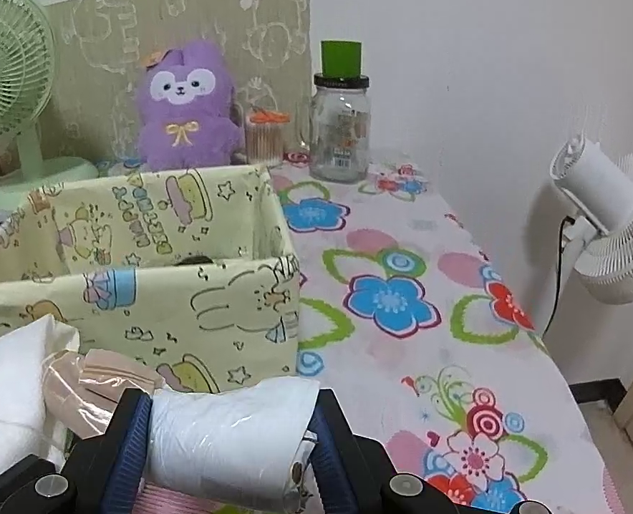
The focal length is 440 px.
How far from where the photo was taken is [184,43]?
0.601 meters

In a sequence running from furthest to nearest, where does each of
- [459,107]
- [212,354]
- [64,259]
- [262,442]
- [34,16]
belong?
[459,107] → [34,16] → [64,259] → [212,354] → [262,442]

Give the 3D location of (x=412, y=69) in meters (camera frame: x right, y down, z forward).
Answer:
(0.166, -0.301, 0.660)

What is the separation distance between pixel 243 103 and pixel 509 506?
635 mm

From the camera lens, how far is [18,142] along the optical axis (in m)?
0.516

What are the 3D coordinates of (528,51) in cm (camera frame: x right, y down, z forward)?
(38.7, -35.7, 65.3)

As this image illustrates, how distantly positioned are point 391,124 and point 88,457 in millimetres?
700

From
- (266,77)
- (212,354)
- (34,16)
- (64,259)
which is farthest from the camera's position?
(266,77)

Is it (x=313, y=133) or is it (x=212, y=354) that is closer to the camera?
(x=212, y=354)

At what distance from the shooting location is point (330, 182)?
590mm

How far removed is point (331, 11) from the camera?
0.604m

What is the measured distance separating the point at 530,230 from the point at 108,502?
0.908 metres

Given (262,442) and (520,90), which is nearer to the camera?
(262,442)

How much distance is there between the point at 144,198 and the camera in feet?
1.095

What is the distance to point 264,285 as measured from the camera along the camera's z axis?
222mm

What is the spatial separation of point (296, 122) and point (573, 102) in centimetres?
53.6

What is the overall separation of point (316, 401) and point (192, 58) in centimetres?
59.4

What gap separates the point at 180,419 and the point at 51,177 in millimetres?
594

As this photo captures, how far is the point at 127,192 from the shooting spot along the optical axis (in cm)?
32.7

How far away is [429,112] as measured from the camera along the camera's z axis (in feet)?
2.292

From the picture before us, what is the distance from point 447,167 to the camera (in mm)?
749

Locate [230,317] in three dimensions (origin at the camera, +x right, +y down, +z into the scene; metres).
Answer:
(-0.045, 0.032, 0.227)

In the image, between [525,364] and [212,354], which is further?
[525,364]
